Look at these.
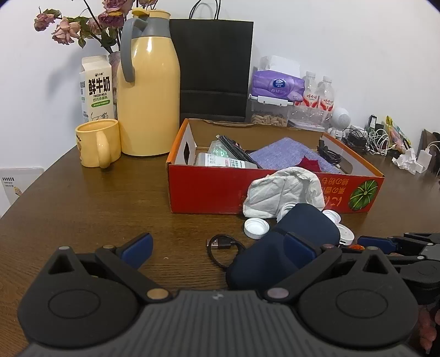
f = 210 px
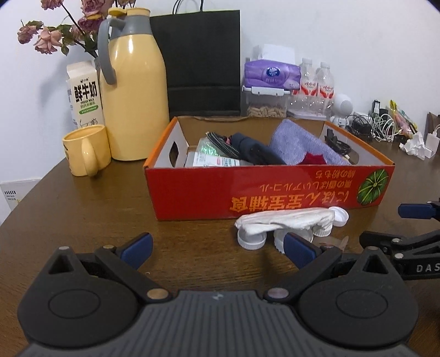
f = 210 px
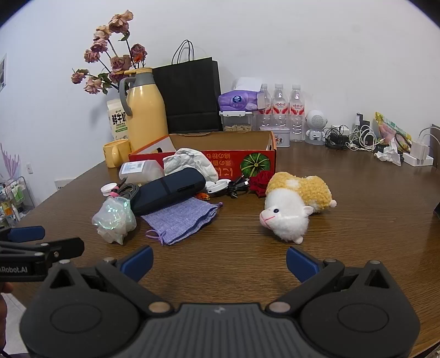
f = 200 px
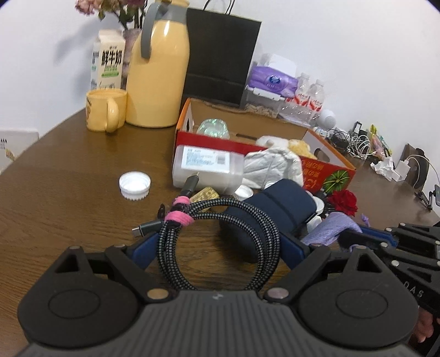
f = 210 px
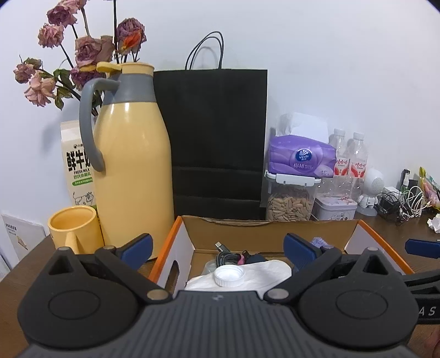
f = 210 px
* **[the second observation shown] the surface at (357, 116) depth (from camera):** 57 centimeters
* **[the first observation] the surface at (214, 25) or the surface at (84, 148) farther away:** The surface at (214, 25)
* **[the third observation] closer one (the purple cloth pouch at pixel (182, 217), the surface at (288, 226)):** The surface at (288, 226)
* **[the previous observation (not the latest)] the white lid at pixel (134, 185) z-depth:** 24 centimeters
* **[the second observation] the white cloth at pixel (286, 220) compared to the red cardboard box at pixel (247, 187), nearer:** The white cloth
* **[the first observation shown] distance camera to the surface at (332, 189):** 25 centimeters
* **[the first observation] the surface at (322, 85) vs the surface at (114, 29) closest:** The surface at (114, 29)
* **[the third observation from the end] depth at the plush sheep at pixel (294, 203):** 25 centimeters
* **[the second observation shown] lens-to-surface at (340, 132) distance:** 35 centimeters
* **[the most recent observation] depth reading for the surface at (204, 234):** 33 centimeters
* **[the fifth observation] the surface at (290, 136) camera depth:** 39 centimeters
